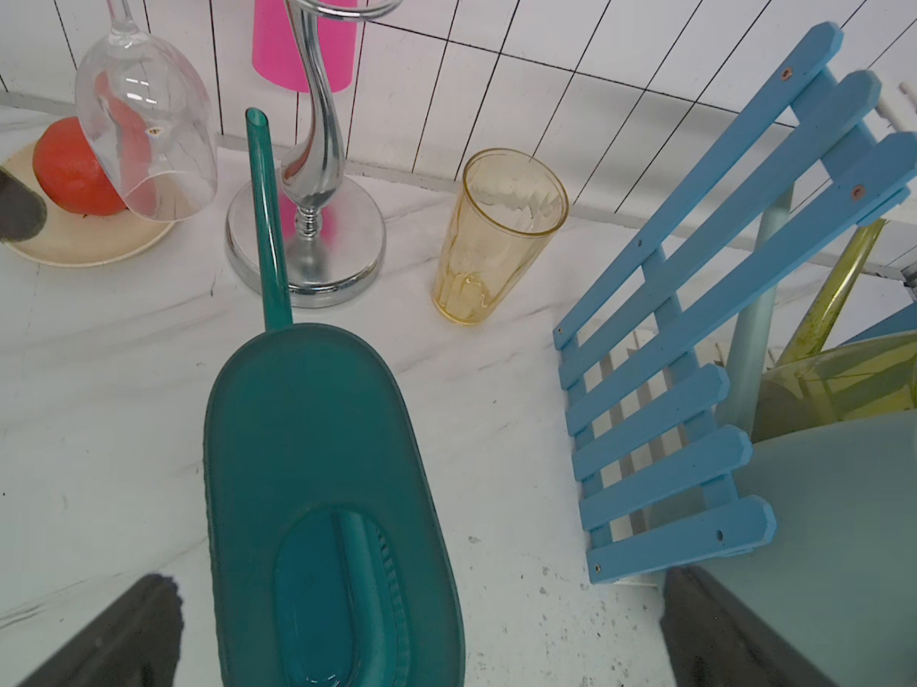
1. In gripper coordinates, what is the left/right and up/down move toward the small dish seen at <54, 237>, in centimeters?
left 28.5 and down 5.6
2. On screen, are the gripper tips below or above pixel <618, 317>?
below
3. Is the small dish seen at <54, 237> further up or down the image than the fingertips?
up
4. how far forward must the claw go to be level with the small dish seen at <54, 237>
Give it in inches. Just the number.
13.3
